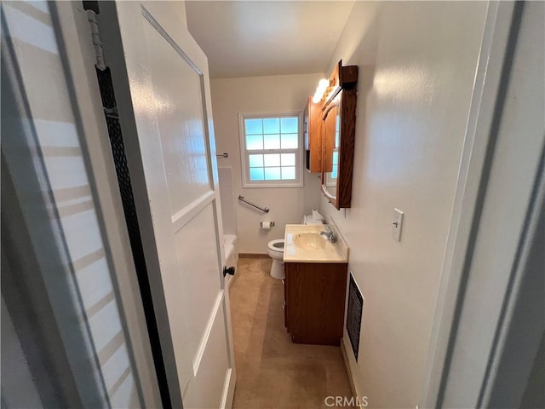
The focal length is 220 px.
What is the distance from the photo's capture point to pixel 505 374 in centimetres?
38

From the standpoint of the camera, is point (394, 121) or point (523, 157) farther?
point (394, 121)

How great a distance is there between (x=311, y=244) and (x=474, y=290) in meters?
1.73

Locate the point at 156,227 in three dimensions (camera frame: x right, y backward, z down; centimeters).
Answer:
(-28, -52, 5)

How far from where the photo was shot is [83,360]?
399mm

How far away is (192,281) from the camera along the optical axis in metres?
0.81

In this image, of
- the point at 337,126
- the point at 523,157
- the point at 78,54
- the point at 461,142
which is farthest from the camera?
the point at 337,126

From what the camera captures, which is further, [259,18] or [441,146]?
[259,18]

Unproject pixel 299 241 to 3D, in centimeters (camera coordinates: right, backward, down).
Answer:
(26, -211, 36)

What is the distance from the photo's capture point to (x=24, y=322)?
357 millimetres

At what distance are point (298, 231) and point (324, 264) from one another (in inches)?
24.1

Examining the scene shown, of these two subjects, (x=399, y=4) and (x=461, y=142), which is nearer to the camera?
(x=461, y=142)

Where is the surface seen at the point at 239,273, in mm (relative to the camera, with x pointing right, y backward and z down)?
(-443, -2939, 937)

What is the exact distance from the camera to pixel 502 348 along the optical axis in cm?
37

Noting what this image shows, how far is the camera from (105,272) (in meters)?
0.43

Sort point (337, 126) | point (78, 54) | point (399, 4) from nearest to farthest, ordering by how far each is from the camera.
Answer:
point (78, 54) < point (399, 4) < point (337, 126)

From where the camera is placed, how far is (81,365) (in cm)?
40

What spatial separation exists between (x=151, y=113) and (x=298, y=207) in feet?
8.88

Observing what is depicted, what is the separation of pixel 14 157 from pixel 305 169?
283cm

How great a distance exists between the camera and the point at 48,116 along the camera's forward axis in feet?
1.08

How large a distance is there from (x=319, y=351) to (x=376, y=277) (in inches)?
43.3

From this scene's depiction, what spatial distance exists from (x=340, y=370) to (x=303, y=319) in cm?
42

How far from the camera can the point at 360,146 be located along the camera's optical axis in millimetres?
1310
